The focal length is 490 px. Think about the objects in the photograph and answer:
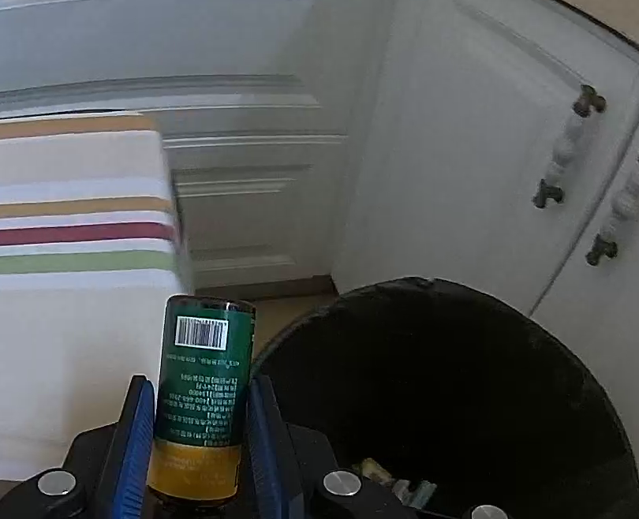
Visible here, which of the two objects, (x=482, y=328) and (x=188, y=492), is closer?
(x=188, y=492)

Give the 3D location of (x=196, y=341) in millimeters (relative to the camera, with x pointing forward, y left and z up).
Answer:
(107, 28, -19)

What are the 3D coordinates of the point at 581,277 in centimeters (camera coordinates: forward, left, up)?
(39.4, -23.9, -1.4)

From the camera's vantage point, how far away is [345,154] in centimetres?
76.3

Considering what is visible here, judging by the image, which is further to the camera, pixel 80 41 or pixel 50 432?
pixel 80 41

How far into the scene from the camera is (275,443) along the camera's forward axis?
0.09 metres

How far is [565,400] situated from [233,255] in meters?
0.63

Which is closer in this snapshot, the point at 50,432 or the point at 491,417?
the point at 50,432

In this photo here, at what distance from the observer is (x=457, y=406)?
1.183ft

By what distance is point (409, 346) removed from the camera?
339 millimetres

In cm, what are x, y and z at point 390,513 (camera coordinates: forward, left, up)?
(7.2, -1.4, -4.1)

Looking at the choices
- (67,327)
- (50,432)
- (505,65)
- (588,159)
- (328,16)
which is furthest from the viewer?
(328,16)

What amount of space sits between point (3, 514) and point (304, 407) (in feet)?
0.85

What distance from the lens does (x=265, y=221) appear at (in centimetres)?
80.6

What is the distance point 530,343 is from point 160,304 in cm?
25.7

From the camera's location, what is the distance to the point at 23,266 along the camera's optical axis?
182mm

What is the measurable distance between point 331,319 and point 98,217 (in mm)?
149

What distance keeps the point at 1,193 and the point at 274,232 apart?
621 mm

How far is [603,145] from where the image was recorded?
349mm

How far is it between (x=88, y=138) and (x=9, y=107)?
38.0 cm

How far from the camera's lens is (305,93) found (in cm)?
66.6

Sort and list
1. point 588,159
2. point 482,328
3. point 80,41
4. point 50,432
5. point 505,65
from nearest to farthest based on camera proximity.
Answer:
point 50,432
point 482,328
point 588,159
point 505,65
point 80,41

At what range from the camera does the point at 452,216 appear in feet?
1.87
